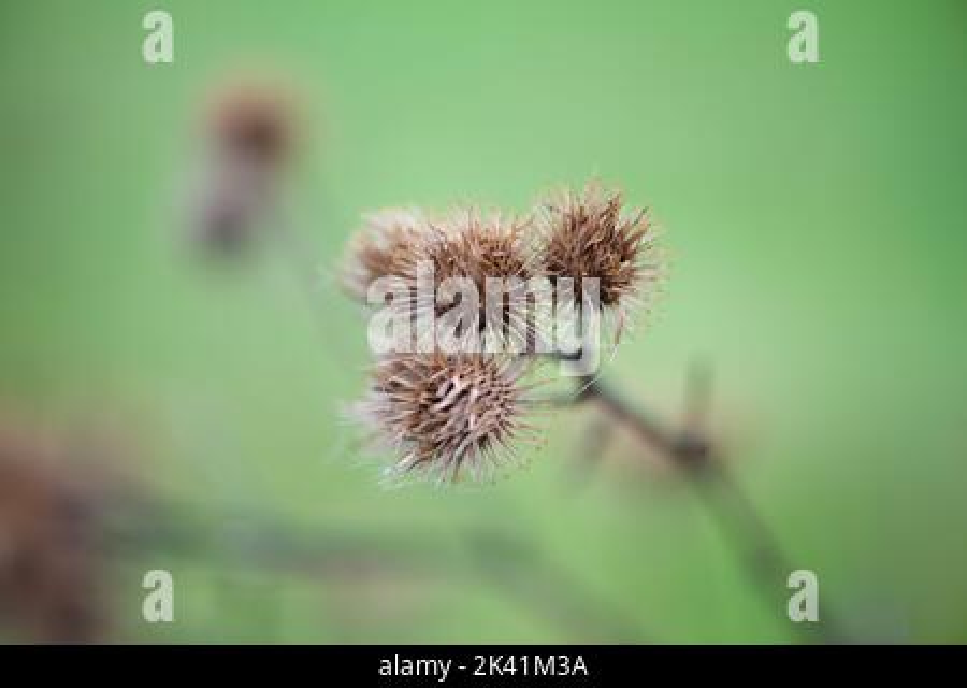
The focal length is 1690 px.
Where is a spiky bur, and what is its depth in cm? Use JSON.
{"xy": [448, 413], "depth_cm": 23.0}
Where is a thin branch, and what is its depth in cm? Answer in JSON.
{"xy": [712, 495], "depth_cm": 26.7}
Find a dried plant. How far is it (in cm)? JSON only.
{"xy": [478, 263], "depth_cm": 23.0}
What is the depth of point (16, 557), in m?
0.30
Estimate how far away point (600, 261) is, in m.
0.24
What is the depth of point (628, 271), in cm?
24.0
